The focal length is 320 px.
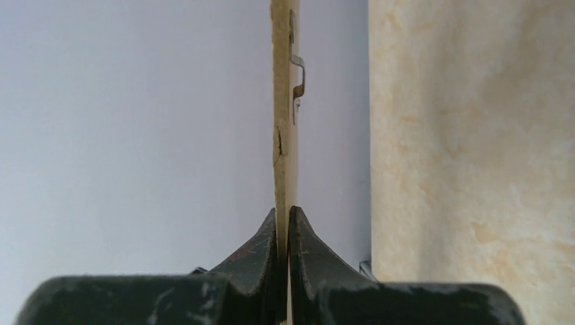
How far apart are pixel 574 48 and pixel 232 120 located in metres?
0.554

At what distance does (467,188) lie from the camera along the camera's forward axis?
1.359 feet

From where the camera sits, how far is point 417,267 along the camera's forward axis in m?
0.556

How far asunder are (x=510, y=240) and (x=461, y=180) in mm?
97

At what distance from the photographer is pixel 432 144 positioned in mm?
481

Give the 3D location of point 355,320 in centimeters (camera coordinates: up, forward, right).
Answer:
(-1.5, 3.0, 0.7)

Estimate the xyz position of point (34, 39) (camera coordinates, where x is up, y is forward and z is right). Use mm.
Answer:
(226, 598, -461)

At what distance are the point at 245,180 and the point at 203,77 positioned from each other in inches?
9.19

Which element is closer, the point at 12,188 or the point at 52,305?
the point at 52,305

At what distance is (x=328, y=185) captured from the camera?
2.480 feet

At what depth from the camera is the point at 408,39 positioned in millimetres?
515

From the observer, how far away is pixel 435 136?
47.1 cm

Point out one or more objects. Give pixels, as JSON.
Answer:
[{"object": "small metal clip", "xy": [297, 74]}]

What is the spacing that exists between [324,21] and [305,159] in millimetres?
298

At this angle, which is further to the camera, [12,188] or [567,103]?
[12,188]

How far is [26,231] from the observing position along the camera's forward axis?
2.164 ft

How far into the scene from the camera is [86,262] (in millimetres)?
693
